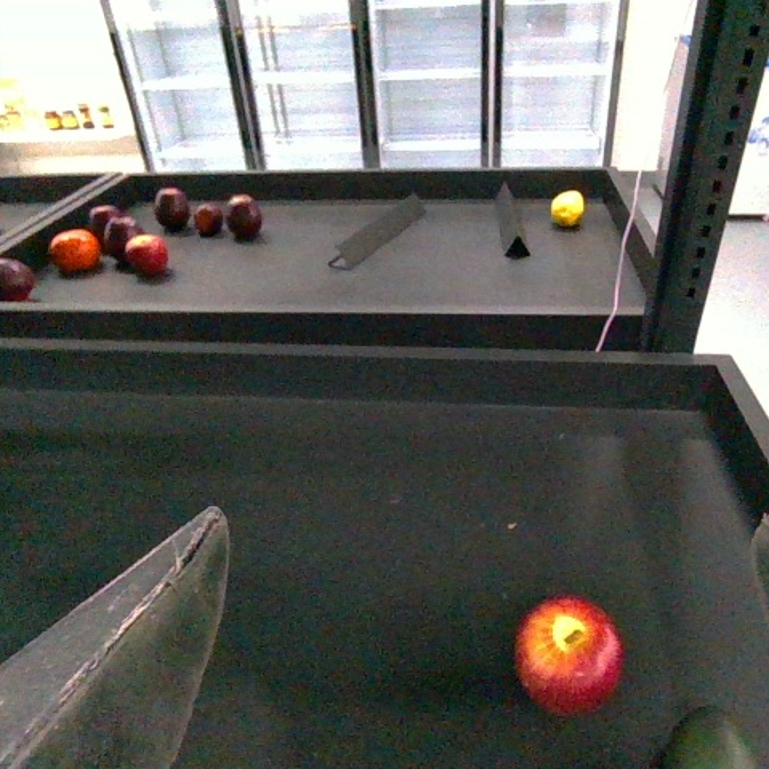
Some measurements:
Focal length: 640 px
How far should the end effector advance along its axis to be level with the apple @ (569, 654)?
Something like 8.9 in.
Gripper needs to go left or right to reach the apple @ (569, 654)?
Hmm, right.
